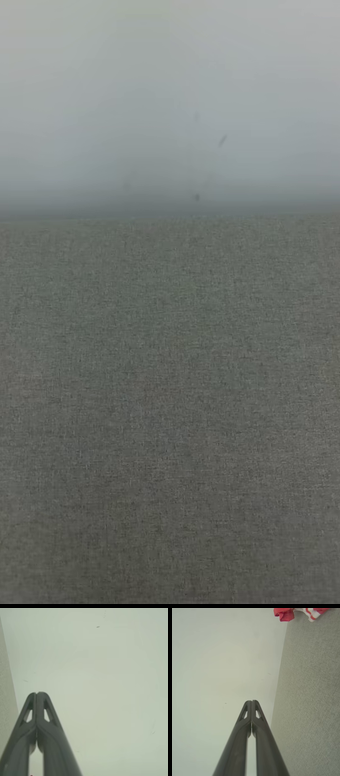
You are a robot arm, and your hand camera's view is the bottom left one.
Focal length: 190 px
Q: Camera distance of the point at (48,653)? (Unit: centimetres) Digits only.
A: 51.2
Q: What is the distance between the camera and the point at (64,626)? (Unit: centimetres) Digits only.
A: 48.5
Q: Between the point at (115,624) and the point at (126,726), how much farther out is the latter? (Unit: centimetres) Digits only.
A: 15.6
